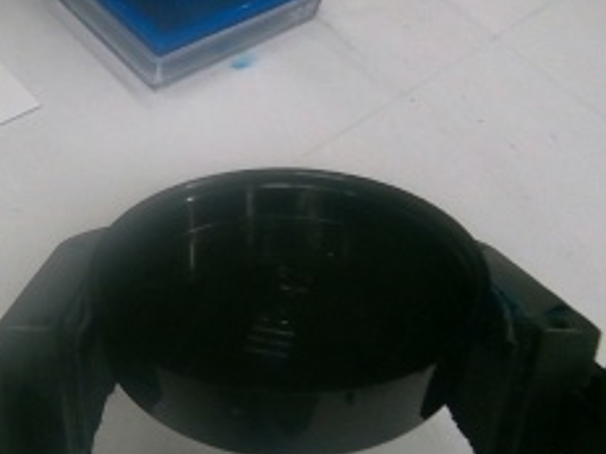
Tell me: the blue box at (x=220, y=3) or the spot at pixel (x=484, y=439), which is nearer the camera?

The spot at pixel (x=484, y=439).

